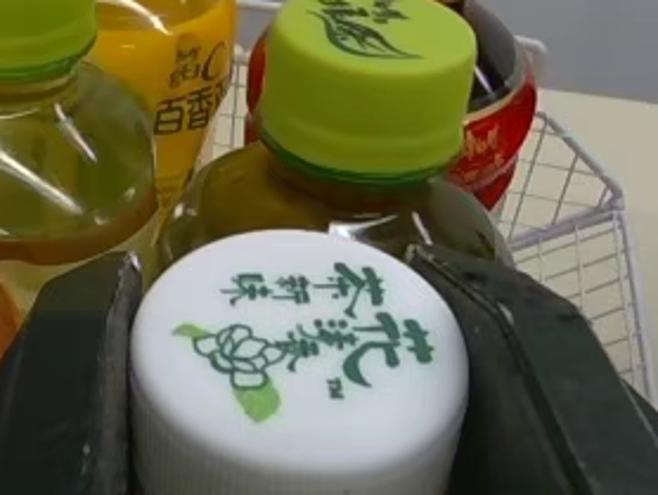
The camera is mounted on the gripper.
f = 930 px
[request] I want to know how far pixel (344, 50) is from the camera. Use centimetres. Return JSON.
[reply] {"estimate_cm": 12.4}
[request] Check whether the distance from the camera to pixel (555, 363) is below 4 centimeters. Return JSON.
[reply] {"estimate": false}
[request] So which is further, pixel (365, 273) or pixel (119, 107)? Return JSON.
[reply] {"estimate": "pixel (119, 107)"}
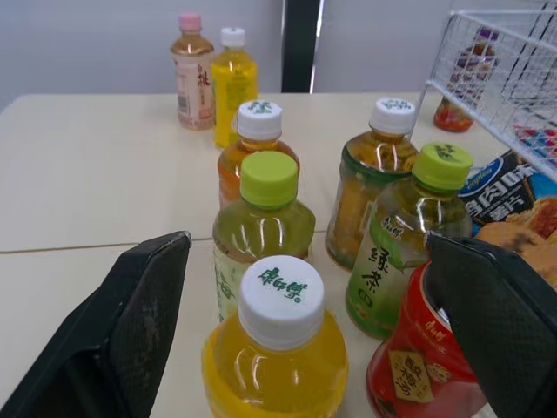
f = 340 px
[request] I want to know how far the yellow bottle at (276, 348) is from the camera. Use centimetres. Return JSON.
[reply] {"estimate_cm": 12.1}
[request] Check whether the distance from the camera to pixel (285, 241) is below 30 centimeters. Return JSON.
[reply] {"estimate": true}
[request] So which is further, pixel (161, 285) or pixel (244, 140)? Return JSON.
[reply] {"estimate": "pixel (244, 140)"}
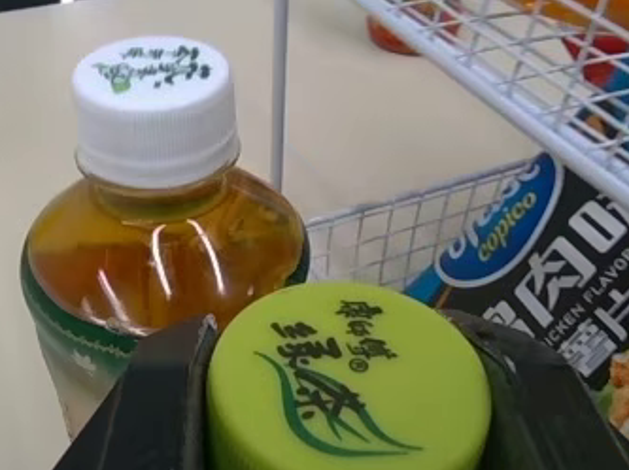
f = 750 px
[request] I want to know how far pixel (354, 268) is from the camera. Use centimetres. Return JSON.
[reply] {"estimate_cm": 30.4}
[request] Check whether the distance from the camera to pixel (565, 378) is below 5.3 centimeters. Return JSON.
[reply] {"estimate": false}
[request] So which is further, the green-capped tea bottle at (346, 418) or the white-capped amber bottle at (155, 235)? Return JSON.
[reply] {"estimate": "white-capped amber bottle"}
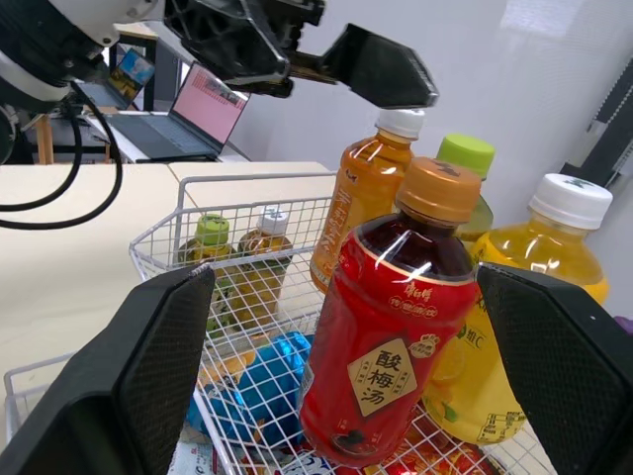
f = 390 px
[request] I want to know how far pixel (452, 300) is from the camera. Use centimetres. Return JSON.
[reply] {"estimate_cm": 14.2}
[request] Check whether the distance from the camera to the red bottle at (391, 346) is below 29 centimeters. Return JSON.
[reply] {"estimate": true}
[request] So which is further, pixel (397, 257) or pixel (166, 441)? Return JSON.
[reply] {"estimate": "pixel (397, 257)"}
